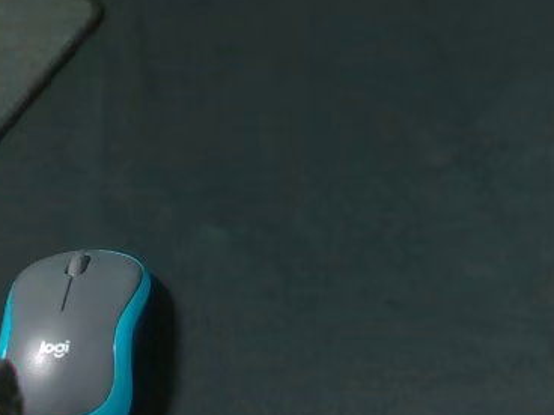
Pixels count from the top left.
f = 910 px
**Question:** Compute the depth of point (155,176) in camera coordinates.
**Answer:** 472 mm.

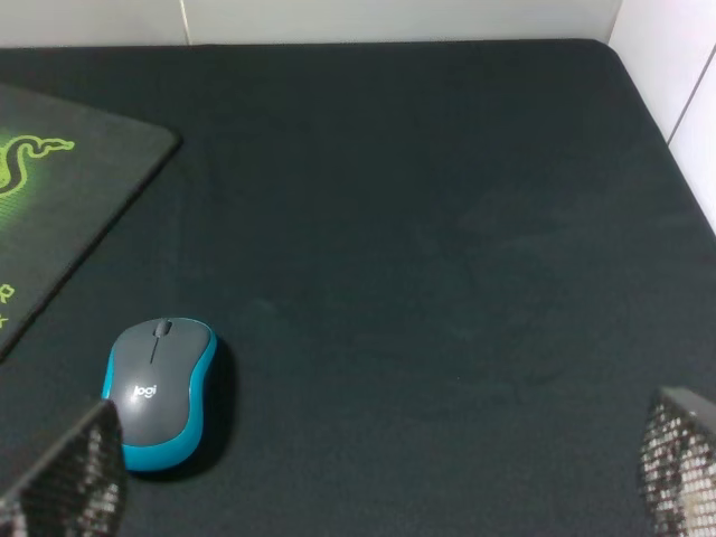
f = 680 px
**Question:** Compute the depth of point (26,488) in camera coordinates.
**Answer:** 89 mm.

